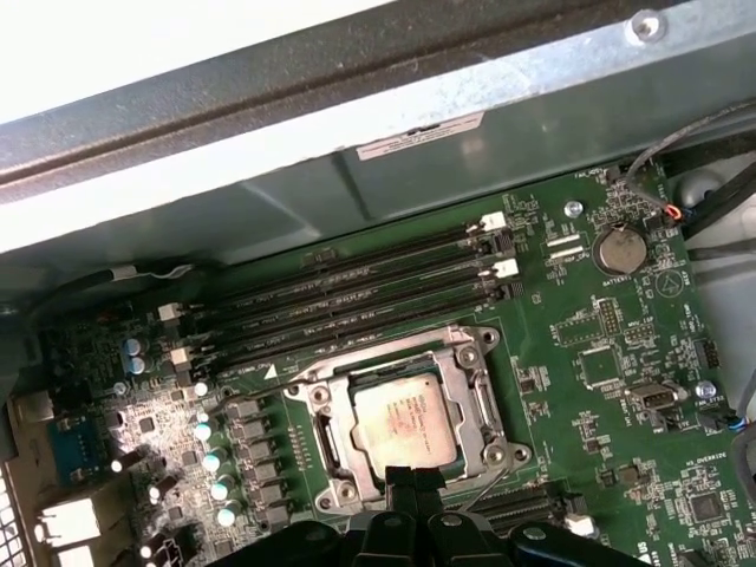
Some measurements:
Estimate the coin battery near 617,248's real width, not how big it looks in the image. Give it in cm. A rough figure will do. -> 2
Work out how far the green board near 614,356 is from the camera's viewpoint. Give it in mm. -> 211
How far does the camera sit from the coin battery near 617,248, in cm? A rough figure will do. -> 21
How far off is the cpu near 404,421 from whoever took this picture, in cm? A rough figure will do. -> 21
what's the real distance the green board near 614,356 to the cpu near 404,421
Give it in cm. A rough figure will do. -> 10
